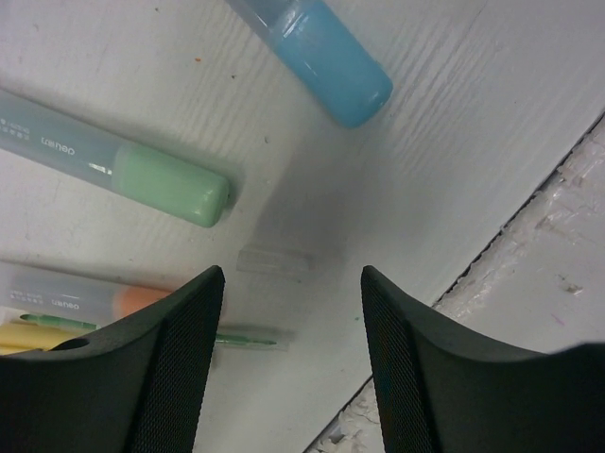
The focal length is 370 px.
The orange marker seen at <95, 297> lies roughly 9.7 cm from the fingertips.
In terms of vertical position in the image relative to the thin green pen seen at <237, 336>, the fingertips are further up.
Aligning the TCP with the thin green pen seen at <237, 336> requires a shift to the left.
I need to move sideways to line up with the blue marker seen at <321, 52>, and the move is 1.3 cm right.
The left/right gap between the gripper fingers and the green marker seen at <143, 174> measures 5.8 cm left.
